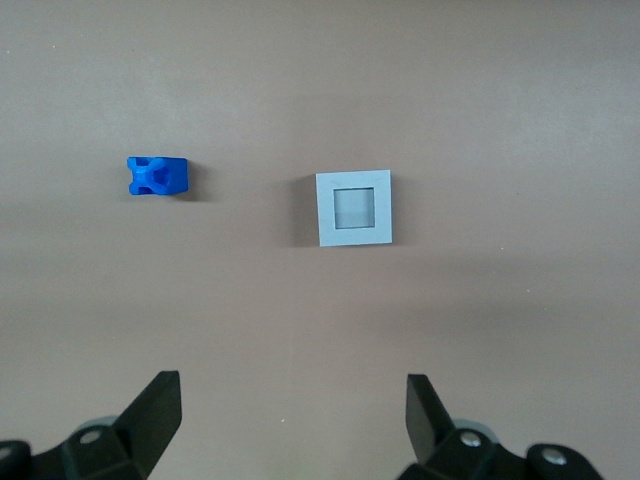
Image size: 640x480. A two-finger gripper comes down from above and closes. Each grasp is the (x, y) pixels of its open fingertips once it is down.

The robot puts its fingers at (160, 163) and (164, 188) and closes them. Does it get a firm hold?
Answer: No

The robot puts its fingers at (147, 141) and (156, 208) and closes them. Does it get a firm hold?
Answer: Yes

